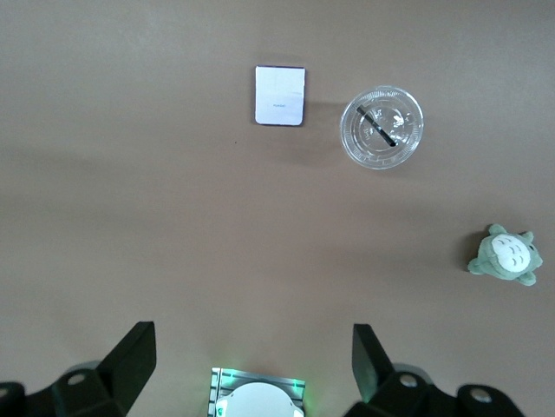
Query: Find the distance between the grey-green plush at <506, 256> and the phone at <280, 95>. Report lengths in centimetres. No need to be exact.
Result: 44 cm
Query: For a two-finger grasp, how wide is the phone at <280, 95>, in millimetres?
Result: Approximately 77 mm.
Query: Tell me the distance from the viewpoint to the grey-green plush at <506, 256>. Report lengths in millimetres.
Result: That's 524 mm.
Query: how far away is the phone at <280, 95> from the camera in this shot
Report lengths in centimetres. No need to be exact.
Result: Roughly 52 cm.
